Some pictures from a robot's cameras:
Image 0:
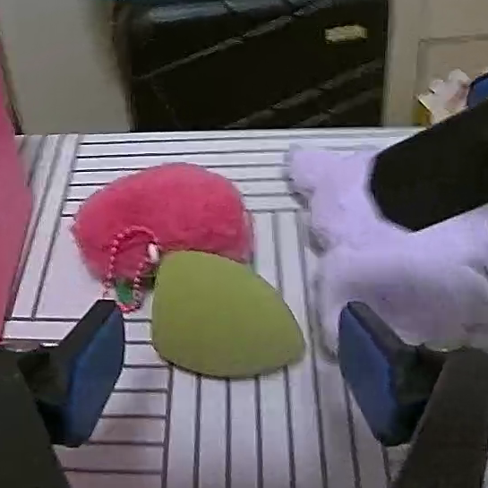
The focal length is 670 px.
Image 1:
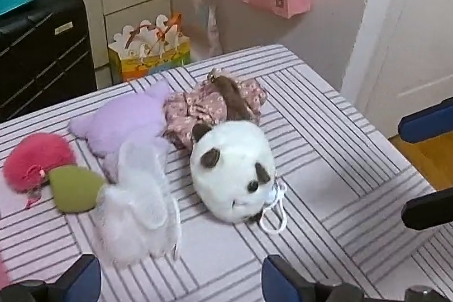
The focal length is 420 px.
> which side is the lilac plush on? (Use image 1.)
Left
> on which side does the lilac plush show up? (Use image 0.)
Right
